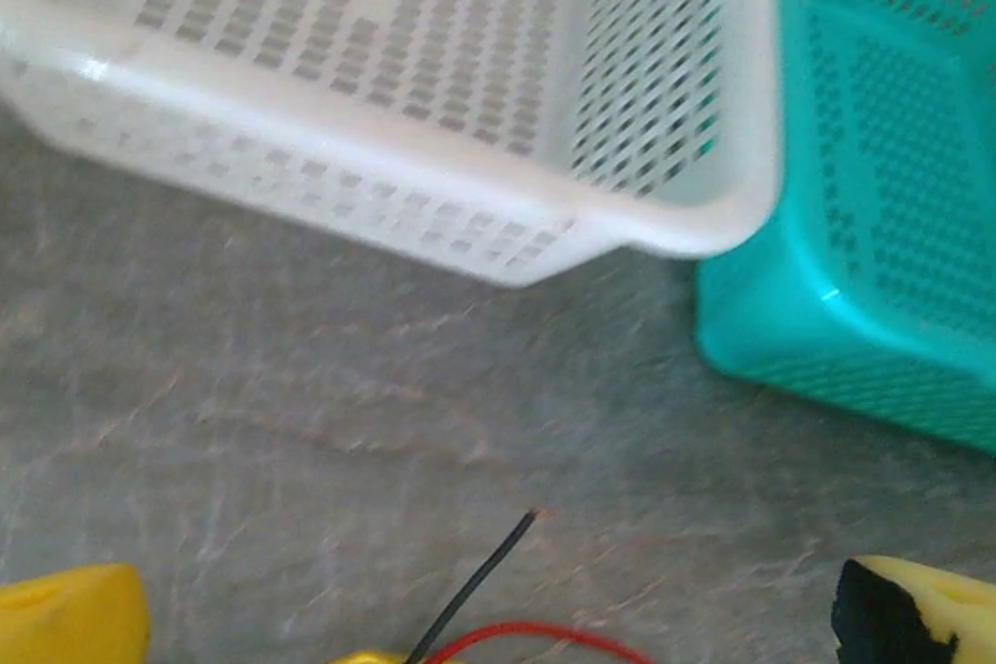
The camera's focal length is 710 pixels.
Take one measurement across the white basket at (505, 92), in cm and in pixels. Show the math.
Physical span ≈ 23.1 cm
Edges: (0, 94), (779, 94)
Span in pixels = 779 - 0 = 779 px
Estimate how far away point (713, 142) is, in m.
0.219
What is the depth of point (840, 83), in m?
0.408
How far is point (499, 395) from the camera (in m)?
0.264
